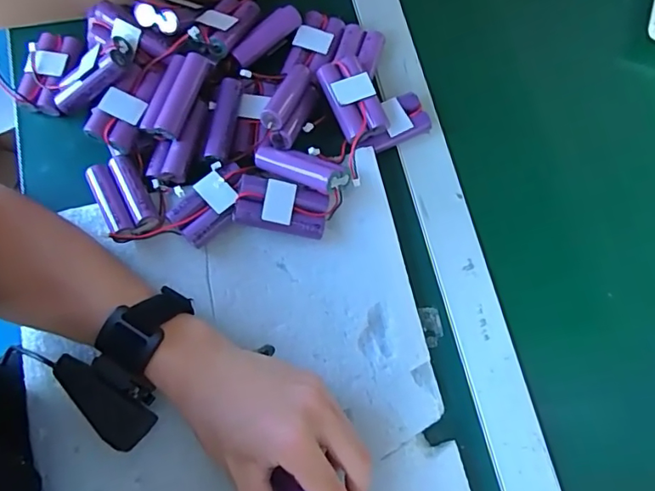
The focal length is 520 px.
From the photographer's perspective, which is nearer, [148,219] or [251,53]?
[148,219]

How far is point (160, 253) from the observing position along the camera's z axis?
1.268ft

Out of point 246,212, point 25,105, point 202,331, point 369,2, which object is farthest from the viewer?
point 369,2

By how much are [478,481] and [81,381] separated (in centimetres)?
27.5

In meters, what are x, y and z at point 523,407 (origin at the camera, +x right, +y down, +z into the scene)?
(0.142, 0.117, 0.376)

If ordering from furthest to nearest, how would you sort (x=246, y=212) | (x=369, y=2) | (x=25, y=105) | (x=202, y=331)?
(x=369, y=2) → (x=25, y=105) → (x=246, y=212) → (x=202, y=331)

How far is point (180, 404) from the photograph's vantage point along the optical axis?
0.984 feet

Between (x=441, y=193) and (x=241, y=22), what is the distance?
21.5 cm

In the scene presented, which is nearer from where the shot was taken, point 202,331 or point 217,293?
point 202,331

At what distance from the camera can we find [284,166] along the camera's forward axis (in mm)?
383

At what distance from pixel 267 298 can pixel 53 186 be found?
0.626ft

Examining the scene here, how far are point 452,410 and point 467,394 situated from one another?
1.6 centimetres

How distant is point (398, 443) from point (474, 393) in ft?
0.23

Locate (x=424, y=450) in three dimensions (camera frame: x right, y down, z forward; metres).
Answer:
(0.067, 0.141, 0.357)

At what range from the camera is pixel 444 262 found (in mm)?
406

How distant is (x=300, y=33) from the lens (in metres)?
0.43

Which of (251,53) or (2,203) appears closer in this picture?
(2,203)

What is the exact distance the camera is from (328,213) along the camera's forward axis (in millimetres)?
384

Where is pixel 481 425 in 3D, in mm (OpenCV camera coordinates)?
(110, 129, 372)

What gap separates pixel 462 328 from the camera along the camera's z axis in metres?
0.39

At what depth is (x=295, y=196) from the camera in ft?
1.22

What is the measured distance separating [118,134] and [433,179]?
0.25 metres

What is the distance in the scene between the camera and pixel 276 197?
0.37 m
